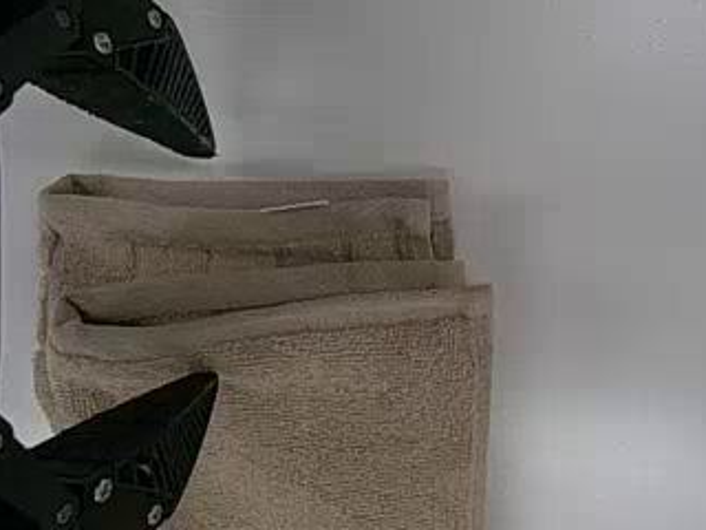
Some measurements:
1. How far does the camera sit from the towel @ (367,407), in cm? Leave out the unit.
19.7
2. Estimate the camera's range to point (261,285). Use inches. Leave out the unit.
7.8
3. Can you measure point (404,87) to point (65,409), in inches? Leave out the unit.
7.7
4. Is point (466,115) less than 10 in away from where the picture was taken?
yep
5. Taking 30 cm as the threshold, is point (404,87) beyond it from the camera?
nope
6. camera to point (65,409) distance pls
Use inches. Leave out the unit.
8.4
